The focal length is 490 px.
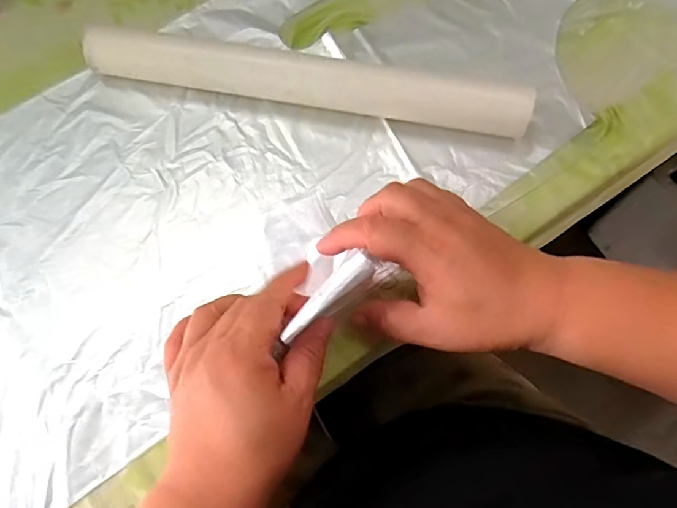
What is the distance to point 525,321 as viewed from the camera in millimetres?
280

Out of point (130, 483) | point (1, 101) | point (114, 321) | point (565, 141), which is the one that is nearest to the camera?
point (130, 483)

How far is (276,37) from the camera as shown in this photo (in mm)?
433

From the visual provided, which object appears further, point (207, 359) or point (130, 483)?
point (130, 483)

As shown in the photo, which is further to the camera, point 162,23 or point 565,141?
point 162,23

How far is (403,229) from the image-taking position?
0.980 ft

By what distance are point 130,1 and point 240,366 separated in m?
0.371

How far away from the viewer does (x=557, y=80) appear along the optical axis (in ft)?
1.350

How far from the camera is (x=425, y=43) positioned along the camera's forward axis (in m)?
0.429

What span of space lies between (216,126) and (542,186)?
0.876 feet

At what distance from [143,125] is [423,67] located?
0.242m

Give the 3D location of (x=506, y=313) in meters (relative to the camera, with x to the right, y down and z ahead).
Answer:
(0.096, 0.034, 0.280)

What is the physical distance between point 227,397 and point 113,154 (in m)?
0.243

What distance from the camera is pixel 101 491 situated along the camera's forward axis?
32.5 centimetres

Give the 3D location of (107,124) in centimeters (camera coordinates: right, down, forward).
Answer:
(-19.3, -10.8, 41.0)

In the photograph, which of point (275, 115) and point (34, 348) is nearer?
point (34, 348)

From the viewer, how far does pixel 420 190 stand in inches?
12.95

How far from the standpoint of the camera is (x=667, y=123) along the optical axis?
396 millimetres

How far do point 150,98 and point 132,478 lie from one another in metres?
0.296

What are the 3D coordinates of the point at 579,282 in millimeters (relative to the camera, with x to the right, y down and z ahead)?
(139, 16, 282)

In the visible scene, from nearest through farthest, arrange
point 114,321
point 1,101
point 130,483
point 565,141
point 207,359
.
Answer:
point 207,359, point 130,483, point 114,321, point 565,141, point 1,101

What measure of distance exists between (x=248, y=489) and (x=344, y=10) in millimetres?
393

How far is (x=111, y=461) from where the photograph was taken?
1.068 feet
